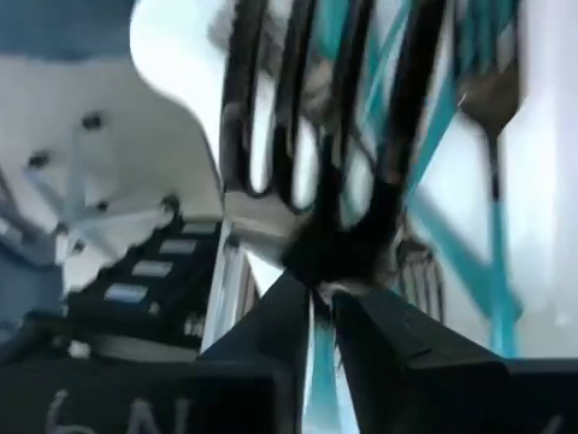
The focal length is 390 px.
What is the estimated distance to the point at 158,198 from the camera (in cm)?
143.4

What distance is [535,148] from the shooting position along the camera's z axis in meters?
0.17

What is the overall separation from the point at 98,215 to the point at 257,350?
5.173ft

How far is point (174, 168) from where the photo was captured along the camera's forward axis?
4.420 ft

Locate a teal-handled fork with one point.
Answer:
(328,181)

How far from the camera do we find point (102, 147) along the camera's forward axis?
1416 millimetres

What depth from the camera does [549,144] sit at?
165mm

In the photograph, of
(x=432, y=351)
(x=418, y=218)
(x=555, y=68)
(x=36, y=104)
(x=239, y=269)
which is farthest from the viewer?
(x=36, y=104)

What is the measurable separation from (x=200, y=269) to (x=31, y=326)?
0.17m

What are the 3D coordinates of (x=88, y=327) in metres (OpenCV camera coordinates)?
(-0.183, 0.101, 0.359)

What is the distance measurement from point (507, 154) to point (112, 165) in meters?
1.48

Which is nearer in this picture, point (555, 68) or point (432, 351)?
point (432, 351)

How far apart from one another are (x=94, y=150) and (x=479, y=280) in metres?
1.51

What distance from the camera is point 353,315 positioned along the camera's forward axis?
0.09 meters

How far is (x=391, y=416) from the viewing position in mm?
67

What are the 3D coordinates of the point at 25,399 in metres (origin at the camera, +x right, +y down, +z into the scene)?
(-0.023, 0.016, 0.034)

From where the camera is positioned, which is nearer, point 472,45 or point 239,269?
point 472,45

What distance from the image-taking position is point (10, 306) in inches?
42.15
